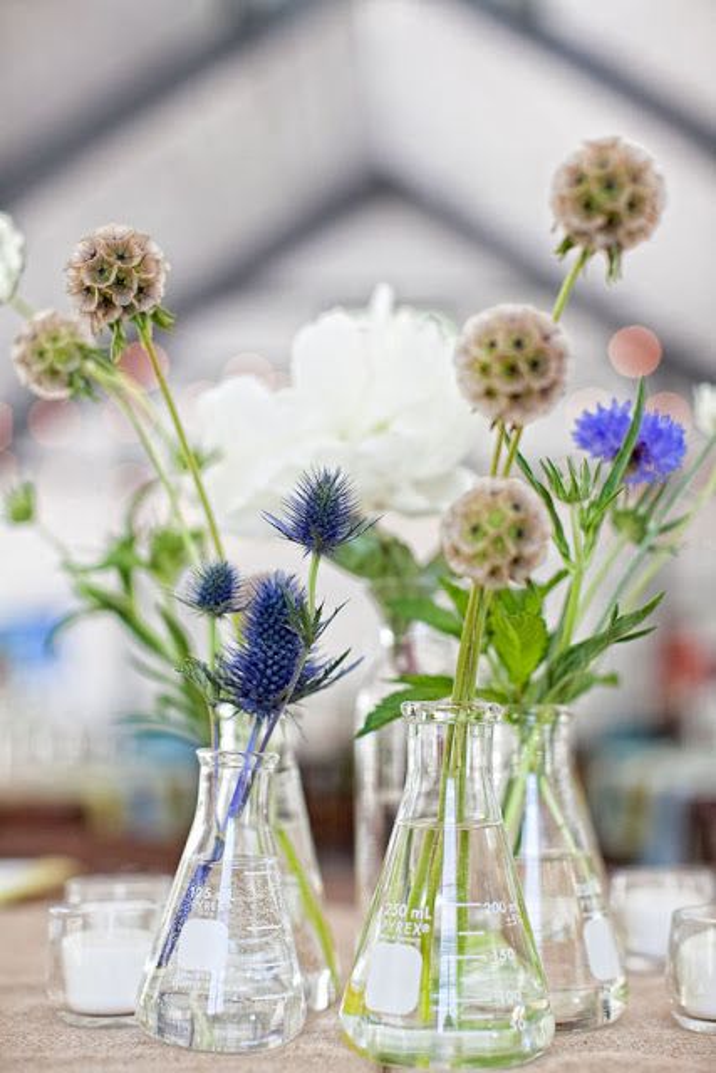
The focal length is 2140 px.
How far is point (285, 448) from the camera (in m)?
1.004
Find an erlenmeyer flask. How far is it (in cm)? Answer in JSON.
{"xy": [448, 917], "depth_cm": 84.9}
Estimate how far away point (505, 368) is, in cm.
78.3
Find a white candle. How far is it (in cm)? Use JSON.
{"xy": [104, 969], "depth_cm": 93.8}
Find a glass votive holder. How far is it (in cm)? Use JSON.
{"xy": [99, 959], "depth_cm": 93.9}
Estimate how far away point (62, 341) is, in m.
0.941
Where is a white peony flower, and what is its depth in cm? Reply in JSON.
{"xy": [347, 416], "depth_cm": 100.5}
